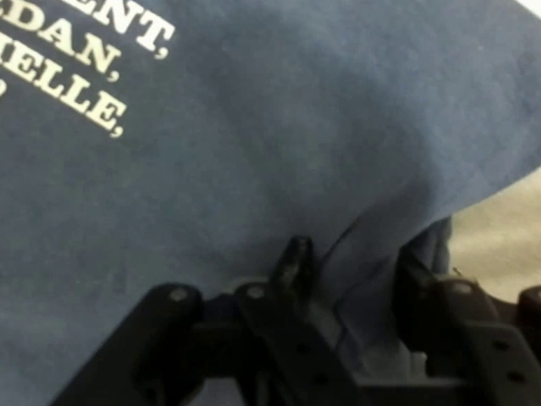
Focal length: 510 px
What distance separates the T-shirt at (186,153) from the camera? 15.4 cm or so.
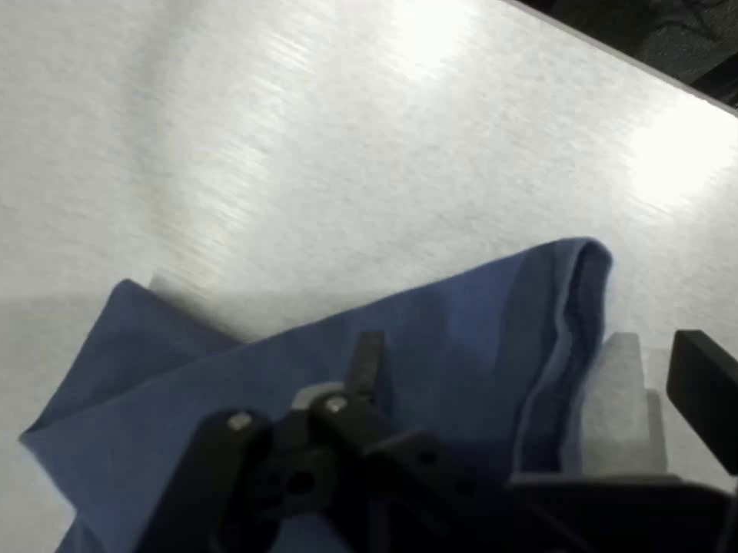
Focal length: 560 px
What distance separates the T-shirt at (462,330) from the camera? 16.7 cm or so.
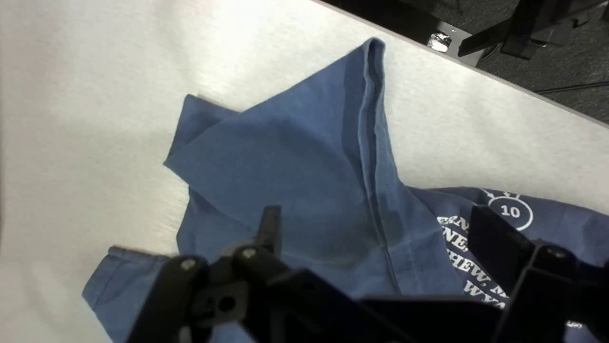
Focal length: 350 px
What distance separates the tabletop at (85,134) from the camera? 27.7 cm or so.
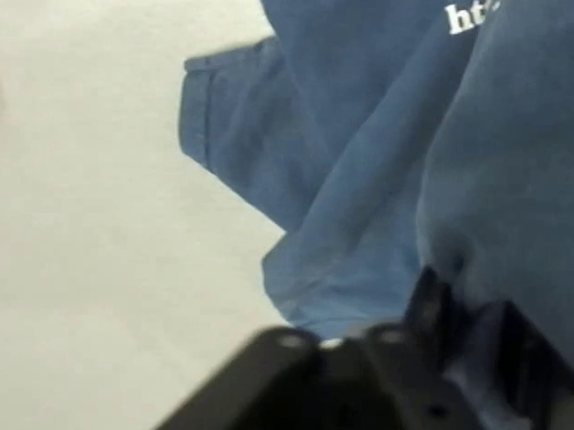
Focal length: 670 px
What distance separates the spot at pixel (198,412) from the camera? 10.5 cm or so.
